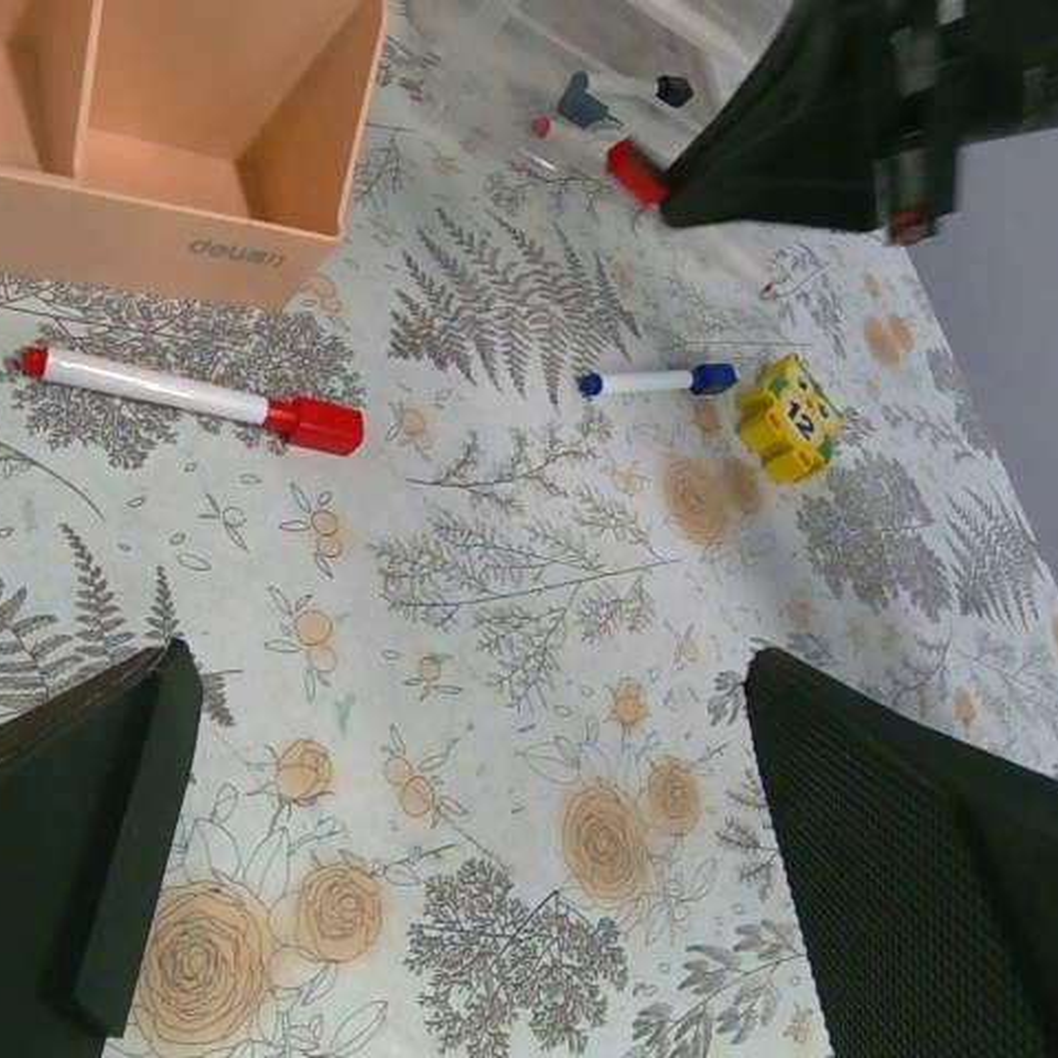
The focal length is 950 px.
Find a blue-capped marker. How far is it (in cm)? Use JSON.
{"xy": [706, 380], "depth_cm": 46.3}
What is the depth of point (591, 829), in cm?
32.8
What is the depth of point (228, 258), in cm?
29.6
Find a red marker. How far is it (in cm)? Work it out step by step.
Location: (322, 428)
Edge pixels: (22, 366), (362, 434)
Apparent span = sqrt((362 - 22)^2 + (434 - 366)^2) = 347 px
Physical span ≈ 10.3 cm
Distance from the camera = focal length * physical span / apparent span = 950 * 10.3 / 347 = 28.2 cm
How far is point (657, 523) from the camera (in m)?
0.415
